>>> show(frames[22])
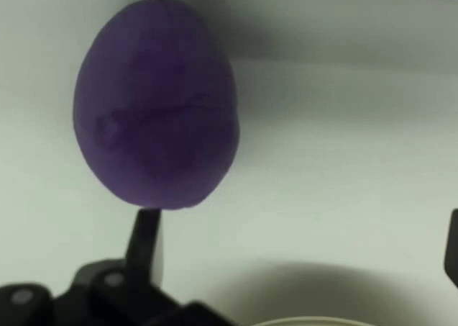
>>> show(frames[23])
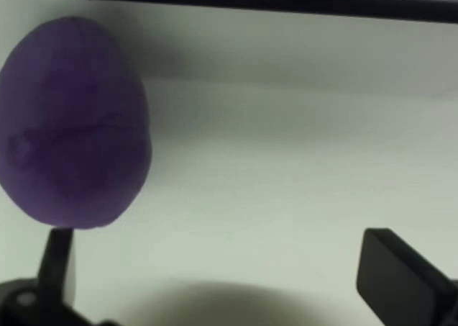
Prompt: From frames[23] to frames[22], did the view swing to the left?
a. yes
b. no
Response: a

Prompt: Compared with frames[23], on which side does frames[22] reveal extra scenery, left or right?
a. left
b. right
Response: a

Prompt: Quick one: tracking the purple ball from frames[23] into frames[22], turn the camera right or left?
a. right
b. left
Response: a

